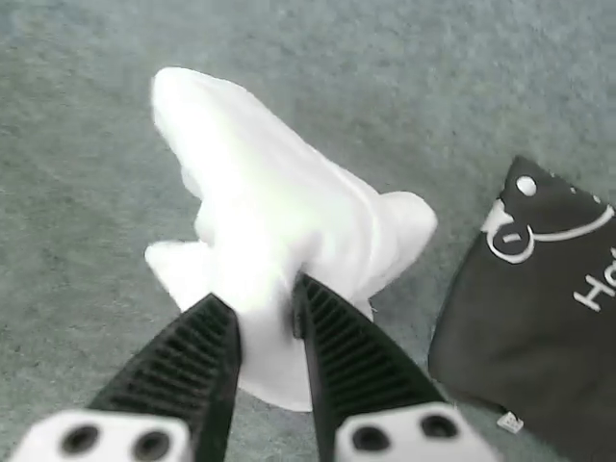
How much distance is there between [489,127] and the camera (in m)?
0.284

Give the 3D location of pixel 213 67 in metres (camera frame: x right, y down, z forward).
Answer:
(-0.056, -0.099, 0.274)

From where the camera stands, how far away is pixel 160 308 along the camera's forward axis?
28.4 cm

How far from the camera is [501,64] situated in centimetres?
28.1

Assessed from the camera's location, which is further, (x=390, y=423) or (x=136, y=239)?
(x=136, y=239)

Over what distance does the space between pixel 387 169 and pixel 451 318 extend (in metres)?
0.103

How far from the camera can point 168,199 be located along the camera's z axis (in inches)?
10.98

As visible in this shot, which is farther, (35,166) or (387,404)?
(35,166)

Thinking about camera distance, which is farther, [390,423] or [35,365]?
[35,365]

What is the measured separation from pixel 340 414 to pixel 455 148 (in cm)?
23.7

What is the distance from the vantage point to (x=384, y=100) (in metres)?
0.280

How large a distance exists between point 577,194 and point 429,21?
142 millimetres

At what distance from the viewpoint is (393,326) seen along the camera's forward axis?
29.1 centimetres

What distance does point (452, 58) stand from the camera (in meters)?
0.280

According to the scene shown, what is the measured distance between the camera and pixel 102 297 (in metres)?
0.282

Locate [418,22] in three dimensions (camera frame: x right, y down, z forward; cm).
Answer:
(7.3, -12.9, 27.7)

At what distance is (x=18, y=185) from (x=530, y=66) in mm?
333

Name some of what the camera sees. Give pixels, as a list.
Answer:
- crumpled white shirt (278,216)
